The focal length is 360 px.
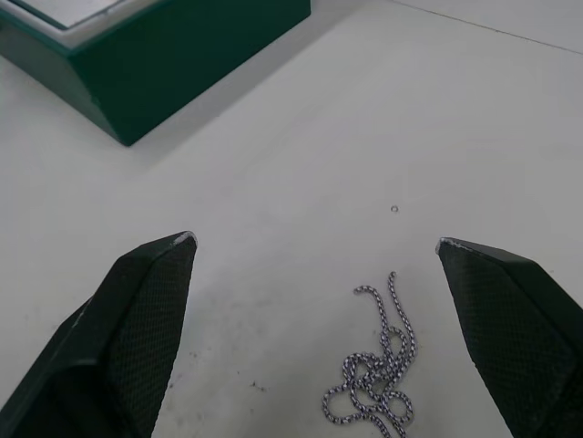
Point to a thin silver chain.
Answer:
(375, 369)

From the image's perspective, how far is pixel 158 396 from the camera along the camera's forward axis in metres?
0.073

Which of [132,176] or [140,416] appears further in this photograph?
[132,176]

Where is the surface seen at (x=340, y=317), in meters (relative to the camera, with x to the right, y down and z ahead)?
(0.018, 0.037, 0.132)

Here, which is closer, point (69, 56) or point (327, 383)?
point (327, 383)

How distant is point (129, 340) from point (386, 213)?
0.116 meters

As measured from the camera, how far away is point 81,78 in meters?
0.160

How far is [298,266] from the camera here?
0.471ft

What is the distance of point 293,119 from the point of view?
0.193 m

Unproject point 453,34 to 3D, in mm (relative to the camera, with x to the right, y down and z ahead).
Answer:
(99, -112, 217)

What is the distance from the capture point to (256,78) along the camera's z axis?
0.218 metres

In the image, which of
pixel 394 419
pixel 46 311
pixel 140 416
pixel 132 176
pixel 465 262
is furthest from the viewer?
pixel 132 176

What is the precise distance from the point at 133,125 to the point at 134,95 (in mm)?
16

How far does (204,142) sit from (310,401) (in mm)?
136

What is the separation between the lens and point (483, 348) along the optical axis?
80 mm

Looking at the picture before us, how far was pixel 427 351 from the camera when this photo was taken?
121mm

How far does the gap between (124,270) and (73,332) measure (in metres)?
0.015

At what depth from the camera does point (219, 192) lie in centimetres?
16.9
